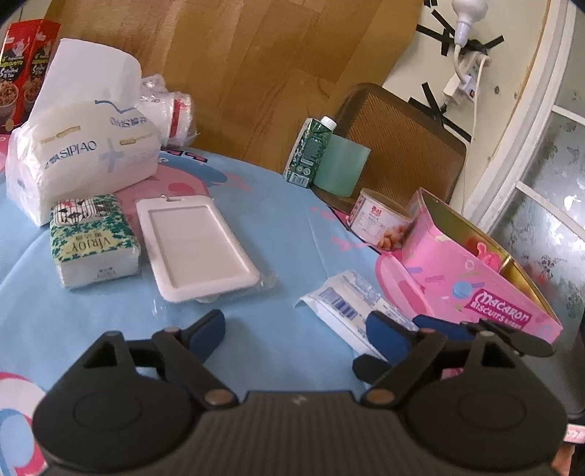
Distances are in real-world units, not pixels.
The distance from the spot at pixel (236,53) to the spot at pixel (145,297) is 43.5 centimeters.
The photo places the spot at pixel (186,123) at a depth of 33.7 centimeters.
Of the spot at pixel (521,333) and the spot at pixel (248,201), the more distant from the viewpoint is the spot at pixel (248,201).
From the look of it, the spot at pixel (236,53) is 37.1 centimeters from the camera.
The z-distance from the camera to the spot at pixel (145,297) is 14.2 centimeters.
